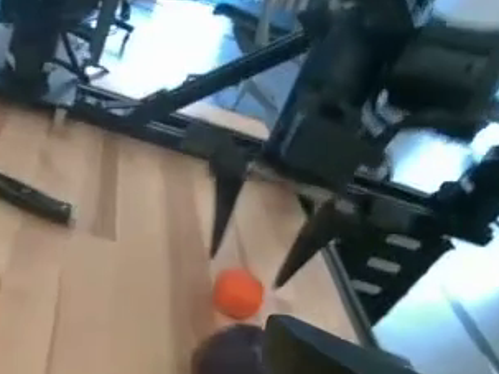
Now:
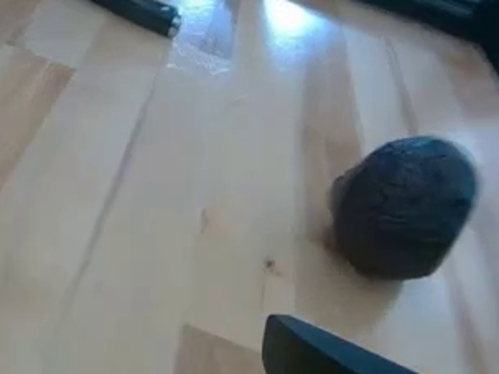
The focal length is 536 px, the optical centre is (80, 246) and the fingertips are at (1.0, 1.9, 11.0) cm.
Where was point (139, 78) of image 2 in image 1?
[50, 273]
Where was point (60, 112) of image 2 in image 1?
out of view
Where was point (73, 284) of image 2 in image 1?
out of view
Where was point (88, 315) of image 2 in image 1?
out of view
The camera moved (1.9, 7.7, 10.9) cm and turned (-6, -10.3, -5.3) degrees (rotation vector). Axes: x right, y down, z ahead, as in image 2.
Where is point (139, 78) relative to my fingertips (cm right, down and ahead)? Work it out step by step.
In image 1: (50, 273)
Lens distortion: small
Corrected for the turn = (50, 273) rotated by (6, 10.3, 5.3) degrees = (147, 218)
Shift in y = 218 - 78 = 140 px
Pixels from centre = 218 - 246 = -28 px
Depth = (focal length * move down - pixels from centre * move ahead) / shift = (536 * 7.7 - (-28) * 10.9) / 140 = (4127.2 - (-305.2)) / 140 = 4432.4 / 140 = 31.7 cm
Right of the camera = (x - centre x) * depth / focal length = (139 - 80) * 31.7 / 536 = 3.5 cm
Down from the camera = (y - centre y) * depth / focal length = (78 - 246) * 31.7 / 536 = -9.9 cm
From the fingertips = (right, down, depth) - fingertips = (3.5, -9.9, 31.7) - (1.0, 1.9, 11.0) = (2.5, -11.8, 20.7) cm
Between the fingers? no
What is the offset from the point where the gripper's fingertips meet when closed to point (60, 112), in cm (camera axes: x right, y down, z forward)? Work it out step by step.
In image 1: out of view, so can't triangulate
Depth by eye: about 27.6 cm
Right of the camera = (x - centre x) * depth / focal length = (60 - 80) * 27.6 / 536 = -1.0 cm
Down from the camera = (y - centre y) * depth / focal length = (112 - 246) * 27.6 / 536 = -6.9 cm
From the fingertips = (right, down, depth) - fingertips = (-1.0, -6.9, 27.6) - (1.0, 1.9, 11.0) = (-2.0, -8.8, 16.6) cm
Between the fingers? no
